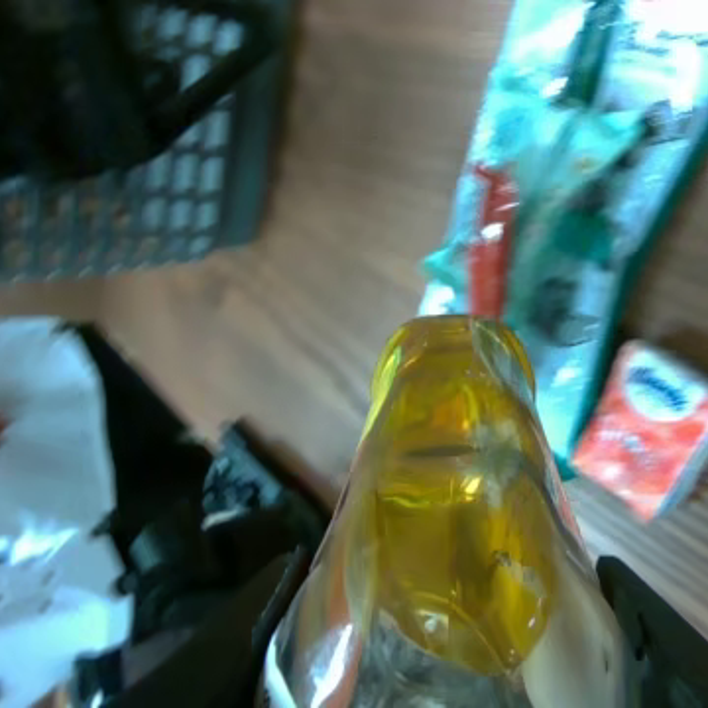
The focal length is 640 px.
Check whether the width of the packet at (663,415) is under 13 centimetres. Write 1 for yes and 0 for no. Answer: 1
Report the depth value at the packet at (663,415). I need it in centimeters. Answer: 28.6 centimetres
